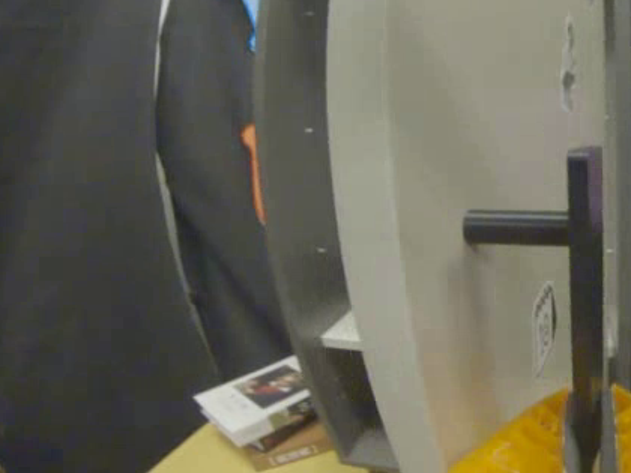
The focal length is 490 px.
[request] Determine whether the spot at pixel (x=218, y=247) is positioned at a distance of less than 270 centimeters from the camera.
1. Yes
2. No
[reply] 1. Yes
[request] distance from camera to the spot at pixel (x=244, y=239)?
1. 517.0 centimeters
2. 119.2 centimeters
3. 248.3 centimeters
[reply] 2. 119.2 centimeters
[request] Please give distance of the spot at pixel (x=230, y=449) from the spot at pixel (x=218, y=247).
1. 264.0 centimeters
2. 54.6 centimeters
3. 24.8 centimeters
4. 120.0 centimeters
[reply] 2. 54.6 centimeters
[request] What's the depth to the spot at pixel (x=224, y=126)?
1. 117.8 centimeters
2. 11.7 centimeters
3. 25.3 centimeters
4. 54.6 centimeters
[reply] 1. 117.8 centimeters
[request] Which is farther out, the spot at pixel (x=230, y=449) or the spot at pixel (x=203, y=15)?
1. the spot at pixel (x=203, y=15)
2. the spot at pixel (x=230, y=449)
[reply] 1. the spot at pixel (x=203, y=15)
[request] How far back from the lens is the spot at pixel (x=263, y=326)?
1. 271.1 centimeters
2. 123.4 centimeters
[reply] 2. 123.4 centimeters
